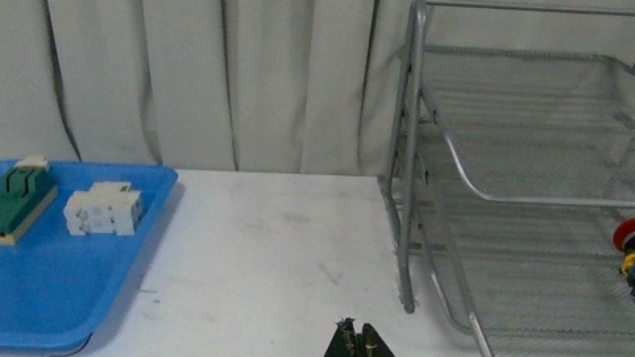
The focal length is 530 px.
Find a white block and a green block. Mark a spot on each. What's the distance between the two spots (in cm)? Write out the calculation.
White block: at (104, 211), depth ≈ 58.6 cm
Green block: at (15, 206), depth ≈ 59.0 cm
Offset across the image ≈ 10.4 cm
Depth offset = 59.0 − 58.6 = 0.4 cm
Total distance = √(offset across the image² + depth offset²) = √(10.4² + 0.4²) = 10.4 cm
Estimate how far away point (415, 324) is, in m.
0.484
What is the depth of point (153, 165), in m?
0.723
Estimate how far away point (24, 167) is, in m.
0.630
